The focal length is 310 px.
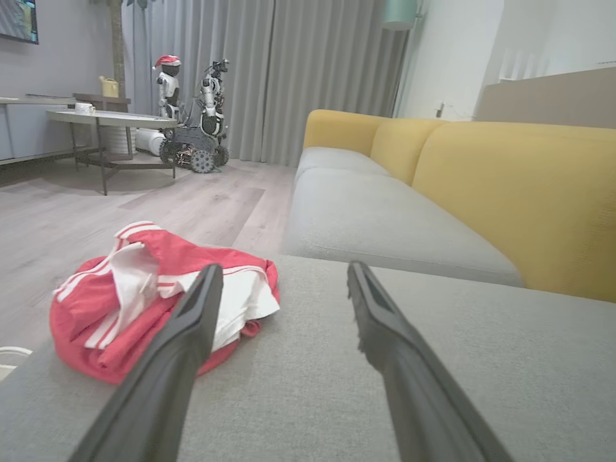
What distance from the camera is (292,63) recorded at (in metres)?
3.521

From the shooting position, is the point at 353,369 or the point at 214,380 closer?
the point at 214,380

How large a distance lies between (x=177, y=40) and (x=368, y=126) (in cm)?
238.1

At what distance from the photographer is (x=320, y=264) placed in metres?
0.538

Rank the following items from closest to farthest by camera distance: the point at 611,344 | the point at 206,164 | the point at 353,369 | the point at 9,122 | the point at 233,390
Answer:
the point at 233,390
the point at 353,369
the point at 611,344
the point at 9,122
the point at 206,164

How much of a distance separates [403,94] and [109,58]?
116.80 inches

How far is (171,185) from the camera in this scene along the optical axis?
228.3 cm

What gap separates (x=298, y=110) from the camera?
367.5 cm

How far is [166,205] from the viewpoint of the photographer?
1.845 metres

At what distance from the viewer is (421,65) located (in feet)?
9.521

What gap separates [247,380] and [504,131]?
1157 mm

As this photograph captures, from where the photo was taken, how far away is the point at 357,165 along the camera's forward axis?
1976 millimetres

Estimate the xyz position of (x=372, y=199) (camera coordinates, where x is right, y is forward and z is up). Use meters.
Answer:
(0.211, 1.067, 0.102)

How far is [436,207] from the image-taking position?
1.196 metres

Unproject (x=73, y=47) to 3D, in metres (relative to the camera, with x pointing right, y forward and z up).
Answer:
(-1.971, 2.487, 1.554)

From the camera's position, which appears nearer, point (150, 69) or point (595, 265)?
point (595, 265)

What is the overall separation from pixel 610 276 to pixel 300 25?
3.626 m

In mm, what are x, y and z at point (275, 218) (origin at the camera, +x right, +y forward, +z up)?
(-198, 1901, 75)

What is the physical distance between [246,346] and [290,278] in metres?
0.160

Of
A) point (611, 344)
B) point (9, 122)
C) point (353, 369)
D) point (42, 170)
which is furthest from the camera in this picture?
point (42, 170)

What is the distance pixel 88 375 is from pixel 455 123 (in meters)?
1.659

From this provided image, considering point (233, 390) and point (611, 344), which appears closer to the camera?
point (233, 390)

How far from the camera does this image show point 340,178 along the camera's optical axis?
140.0 centimetres
